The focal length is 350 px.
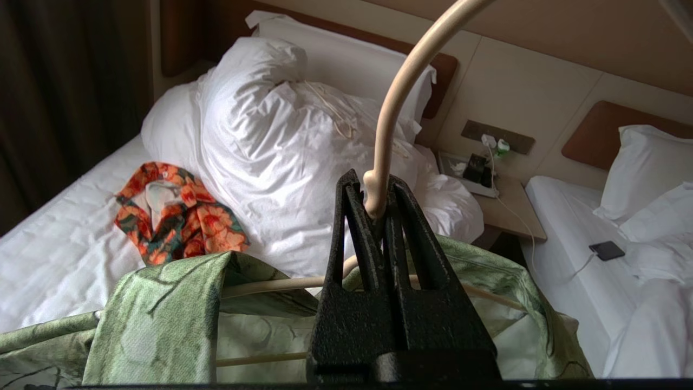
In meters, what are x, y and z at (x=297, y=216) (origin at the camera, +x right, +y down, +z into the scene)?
(-0.124, 0.051, 0.880)

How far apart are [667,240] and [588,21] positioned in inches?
34.00

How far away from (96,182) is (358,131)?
0.794m

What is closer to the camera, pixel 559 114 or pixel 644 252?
pixel 644 252

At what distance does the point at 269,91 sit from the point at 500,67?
104.9cm

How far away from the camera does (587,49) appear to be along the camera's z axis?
1392mm

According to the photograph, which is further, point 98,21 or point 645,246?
point 98,21

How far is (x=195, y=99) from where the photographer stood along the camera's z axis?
3.583ft

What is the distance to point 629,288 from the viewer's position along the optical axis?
46.61 inches

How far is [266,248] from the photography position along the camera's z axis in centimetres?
90.5

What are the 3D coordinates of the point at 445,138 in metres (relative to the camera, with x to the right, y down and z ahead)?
(0.481, -0.282, 1.701)

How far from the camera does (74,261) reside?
82.4cm

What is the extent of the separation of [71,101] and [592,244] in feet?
7.391

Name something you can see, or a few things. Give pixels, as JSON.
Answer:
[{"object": "cream hanger", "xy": [398, 97]}]

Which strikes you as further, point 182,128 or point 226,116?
point 182,128

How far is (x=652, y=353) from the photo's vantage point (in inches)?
36.42

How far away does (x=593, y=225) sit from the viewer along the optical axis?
1.447 m

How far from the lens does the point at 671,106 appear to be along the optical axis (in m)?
1.475
